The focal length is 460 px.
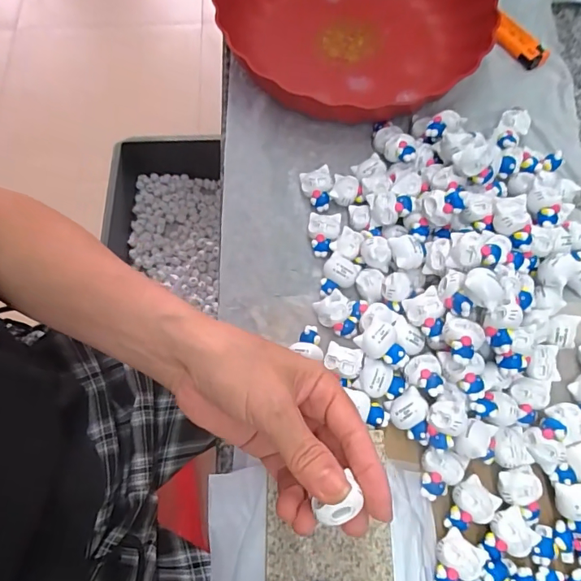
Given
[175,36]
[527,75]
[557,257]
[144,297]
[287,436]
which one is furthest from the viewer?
[175,36]

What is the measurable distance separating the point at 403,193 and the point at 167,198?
933mm

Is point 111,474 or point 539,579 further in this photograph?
point 111,474

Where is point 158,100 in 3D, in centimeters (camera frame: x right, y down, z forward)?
(-47.2, -67.2, 162.6)

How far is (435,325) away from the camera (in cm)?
30.6

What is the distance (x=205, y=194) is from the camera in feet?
3.909

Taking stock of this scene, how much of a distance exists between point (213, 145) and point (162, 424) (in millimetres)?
750

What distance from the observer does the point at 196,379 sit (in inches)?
9.36

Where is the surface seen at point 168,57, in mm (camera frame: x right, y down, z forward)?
(-408, -772, 1530)

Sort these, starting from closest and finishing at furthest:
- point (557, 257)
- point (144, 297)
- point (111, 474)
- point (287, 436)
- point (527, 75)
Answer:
point (287, 436) → point (144, 297) → point (557, 257) → point (111, 474) → point (527, 75)

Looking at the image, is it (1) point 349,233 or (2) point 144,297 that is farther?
(1) point 349,233

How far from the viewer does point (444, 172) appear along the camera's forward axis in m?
0.344

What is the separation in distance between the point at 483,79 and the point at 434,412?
1.091 feet

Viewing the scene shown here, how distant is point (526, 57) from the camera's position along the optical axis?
1.483 feet

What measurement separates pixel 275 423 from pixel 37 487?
218 mm

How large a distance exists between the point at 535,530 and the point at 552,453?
48 mm

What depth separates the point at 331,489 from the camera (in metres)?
0.209

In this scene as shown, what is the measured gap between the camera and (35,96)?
1.637 metres

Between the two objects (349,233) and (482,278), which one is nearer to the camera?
(482,278)

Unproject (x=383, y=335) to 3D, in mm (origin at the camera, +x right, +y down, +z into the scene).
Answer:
(61, 30, 301)

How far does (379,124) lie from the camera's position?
0.403 metres

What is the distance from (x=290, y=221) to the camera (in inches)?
14.78

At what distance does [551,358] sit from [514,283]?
0.065m
